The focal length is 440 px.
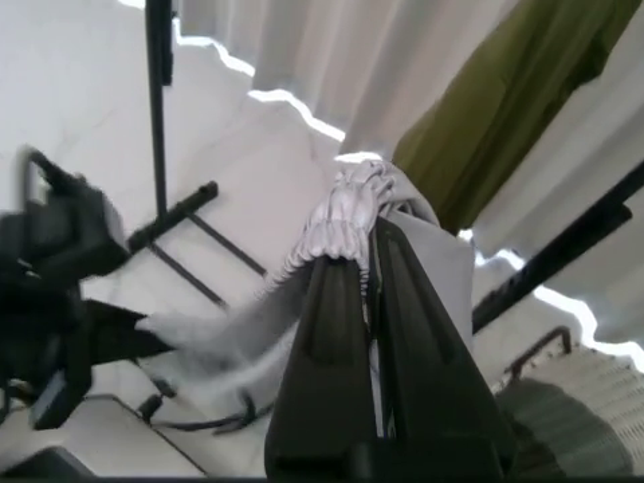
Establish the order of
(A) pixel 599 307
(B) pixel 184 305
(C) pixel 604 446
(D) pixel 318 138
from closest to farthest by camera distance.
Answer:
(C) pixel 604 446, (B) pixel 184 305, (A) pixel 599 307, (D) pixel 318 138

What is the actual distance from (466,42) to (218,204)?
0.795 m

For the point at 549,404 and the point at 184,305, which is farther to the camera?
the point at 184,305

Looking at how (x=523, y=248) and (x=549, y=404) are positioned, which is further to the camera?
(x=523, y=248)

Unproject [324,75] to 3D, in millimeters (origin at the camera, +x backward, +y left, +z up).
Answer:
(-1428, -7, 548)

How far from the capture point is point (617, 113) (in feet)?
3.186

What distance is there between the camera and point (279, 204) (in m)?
1.321

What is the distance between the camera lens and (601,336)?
4.387 ft

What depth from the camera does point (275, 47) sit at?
57.28 inches

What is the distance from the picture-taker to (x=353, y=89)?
1.391 m

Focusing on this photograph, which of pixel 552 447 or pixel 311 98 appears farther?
pixel 311 98

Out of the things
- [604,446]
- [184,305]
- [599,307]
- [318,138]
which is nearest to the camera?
[604,446]

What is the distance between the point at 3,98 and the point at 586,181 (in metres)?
1.661

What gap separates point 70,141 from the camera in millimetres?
1249

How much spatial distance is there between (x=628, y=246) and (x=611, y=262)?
0.071 metres

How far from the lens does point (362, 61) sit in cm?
131.8

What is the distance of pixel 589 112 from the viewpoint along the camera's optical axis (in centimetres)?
100.4

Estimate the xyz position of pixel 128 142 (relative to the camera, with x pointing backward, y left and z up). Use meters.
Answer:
(-1.301, 0.582, 0.298)

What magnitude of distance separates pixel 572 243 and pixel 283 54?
1.218 meters

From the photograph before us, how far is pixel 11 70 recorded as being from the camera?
1348mm

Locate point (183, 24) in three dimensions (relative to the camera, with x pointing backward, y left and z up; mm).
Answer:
(-1597, 514, 804)

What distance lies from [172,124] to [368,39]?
665 mm

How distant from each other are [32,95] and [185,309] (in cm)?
85.7
